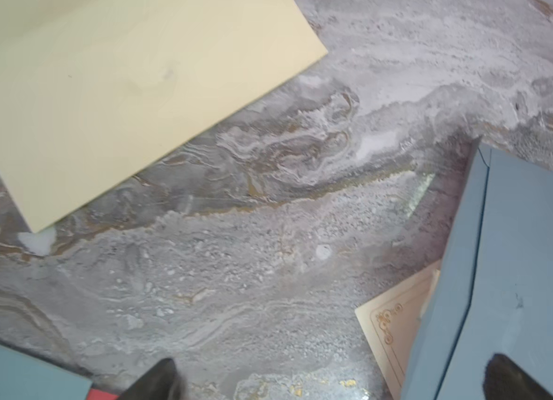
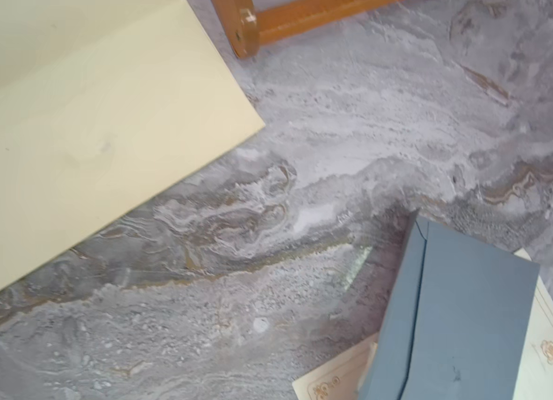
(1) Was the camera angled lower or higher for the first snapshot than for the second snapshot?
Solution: Lower.
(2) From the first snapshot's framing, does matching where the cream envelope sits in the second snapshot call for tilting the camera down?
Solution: No.
